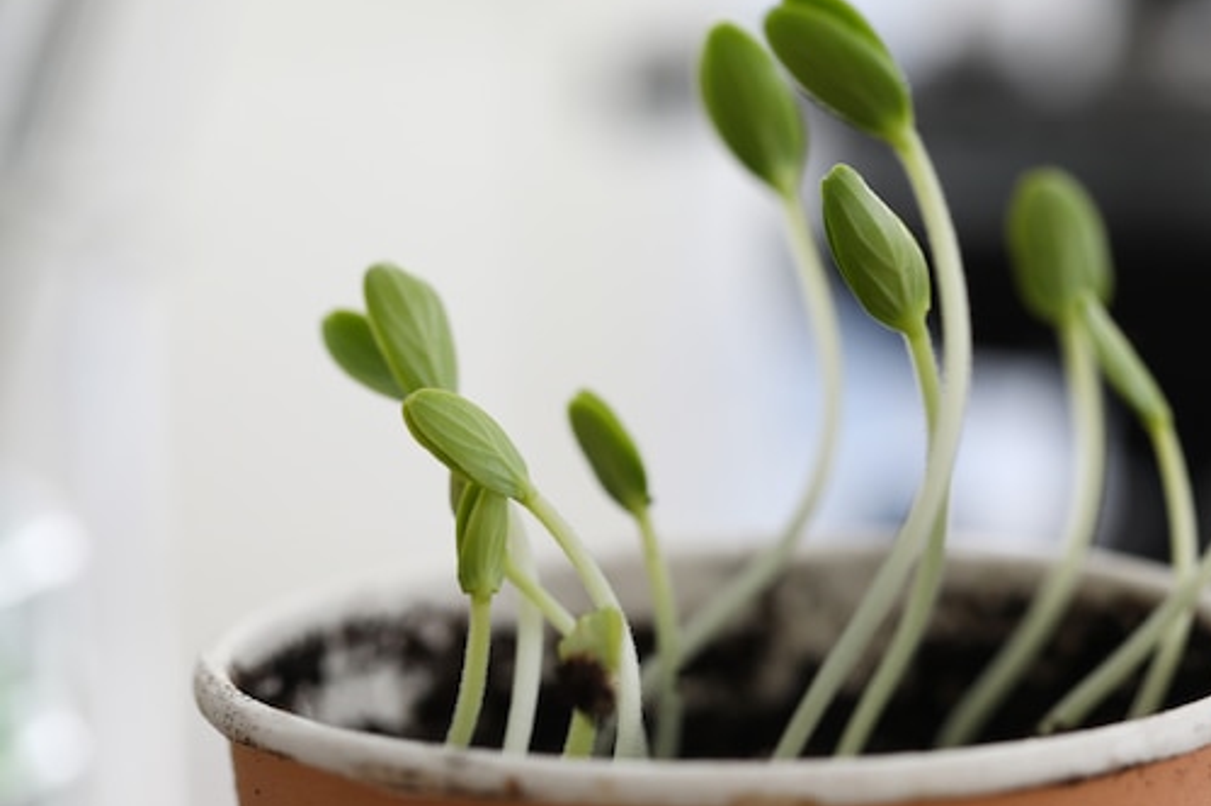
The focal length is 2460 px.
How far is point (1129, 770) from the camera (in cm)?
18.5
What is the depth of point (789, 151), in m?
0.240
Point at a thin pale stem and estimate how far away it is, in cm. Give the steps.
Location: (935, 455)
Edge pixels: (794, 756), (920, 139)
Span in the image = sqrt((920 - 794)^2 + (756 - 139)^2) = 630 px
True span ≈ 5.7 cm
Distance from the camera = focal length * true span / span in the image = 2460 * 5.7 / 630 = 22.3 cm
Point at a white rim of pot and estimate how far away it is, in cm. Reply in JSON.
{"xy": [738, 780], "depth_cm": 17.5}
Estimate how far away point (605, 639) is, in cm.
19.6
